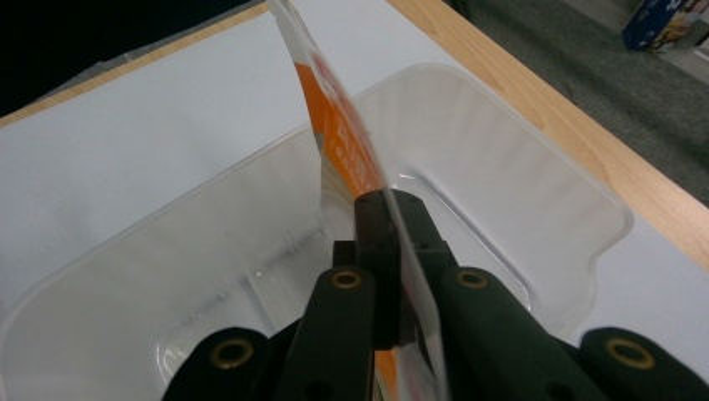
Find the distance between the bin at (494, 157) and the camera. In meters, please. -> about 0.199m
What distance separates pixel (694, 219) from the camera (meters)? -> about 0.263m
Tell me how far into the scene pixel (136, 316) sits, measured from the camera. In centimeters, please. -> about 19.3cm
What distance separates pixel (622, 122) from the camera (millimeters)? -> about 1070mm
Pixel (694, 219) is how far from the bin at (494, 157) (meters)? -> about 0.186m
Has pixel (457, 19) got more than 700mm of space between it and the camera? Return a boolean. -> false
